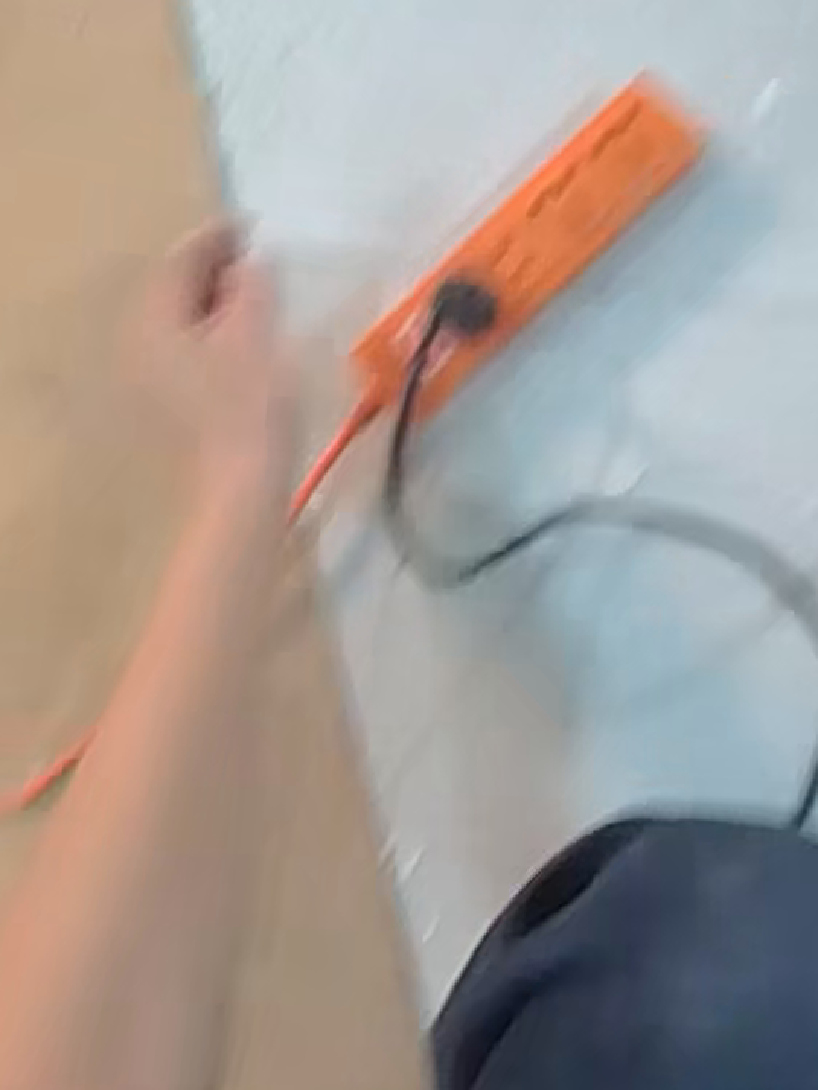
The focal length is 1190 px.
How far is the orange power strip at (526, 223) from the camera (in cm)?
63.7
